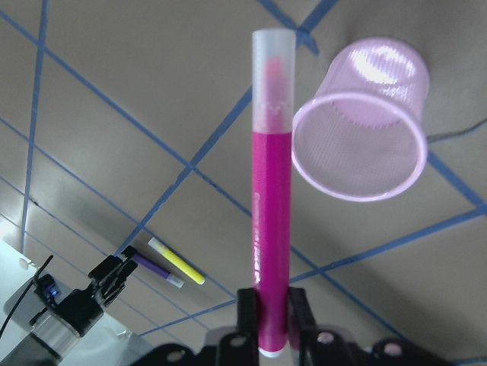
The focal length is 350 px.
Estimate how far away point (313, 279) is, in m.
0.537
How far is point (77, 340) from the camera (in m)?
0.633
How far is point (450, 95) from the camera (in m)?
0.280
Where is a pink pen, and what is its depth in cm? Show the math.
Pixel: (272, 45)
Edges: (252, 193), (290, 193)
Apparent size = 290 - 252 = 38 px
Actual size ≈ 1.4 cm
Depth = focal length * actual size / apparent size = 350 * 1.4 / 38 = 12.9 cm
